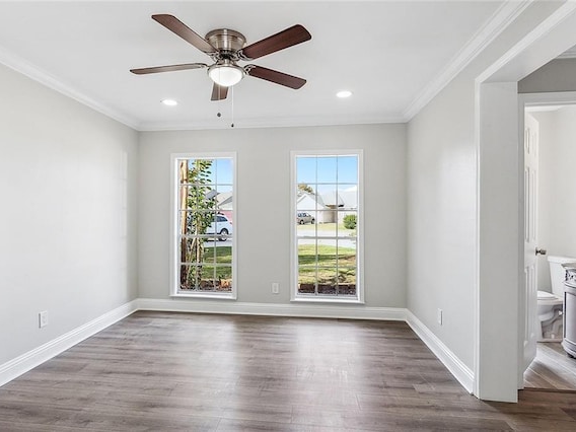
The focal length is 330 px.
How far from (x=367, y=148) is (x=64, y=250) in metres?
3.61

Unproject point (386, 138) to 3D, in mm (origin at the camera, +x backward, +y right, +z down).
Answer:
(-4267, 1253, -988)

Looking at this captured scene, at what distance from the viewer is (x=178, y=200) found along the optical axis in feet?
15.1

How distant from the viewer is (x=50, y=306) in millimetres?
2977

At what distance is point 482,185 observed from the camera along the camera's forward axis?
2.38m

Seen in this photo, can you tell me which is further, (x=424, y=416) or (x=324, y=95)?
(x=324, y=95)

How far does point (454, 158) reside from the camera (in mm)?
2828

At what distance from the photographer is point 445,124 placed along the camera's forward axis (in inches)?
119

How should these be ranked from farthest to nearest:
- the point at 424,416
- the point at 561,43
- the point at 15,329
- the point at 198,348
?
the point at 198,348
the point at 15,329
the point at 424,416
the point at 561,43

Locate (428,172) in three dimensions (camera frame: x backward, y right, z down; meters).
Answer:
(-3.47, 1.44, -0.44)

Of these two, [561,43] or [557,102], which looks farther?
[557,102]

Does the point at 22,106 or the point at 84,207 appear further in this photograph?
the point at 84,207

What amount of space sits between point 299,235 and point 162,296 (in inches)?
81.4

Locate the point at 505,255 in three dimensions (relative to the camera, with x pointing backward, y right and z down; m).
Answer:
(-2.36, 1.51, 0.27)

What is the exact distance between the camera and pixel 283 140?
4.35 m

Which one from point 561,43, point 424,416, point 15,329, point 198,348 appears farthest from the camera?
point 198,348

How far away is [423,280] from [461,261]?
999 millimetres

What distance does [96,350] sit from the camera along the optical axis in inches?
124

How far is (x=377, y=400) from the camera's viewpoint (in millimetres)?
2390

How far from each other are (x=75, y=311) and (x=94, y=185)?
4.49 feet

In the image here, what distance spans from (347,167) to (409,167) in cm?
76

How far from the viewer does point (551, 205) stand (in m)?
4.21

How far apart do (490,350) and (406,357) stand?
884 mm
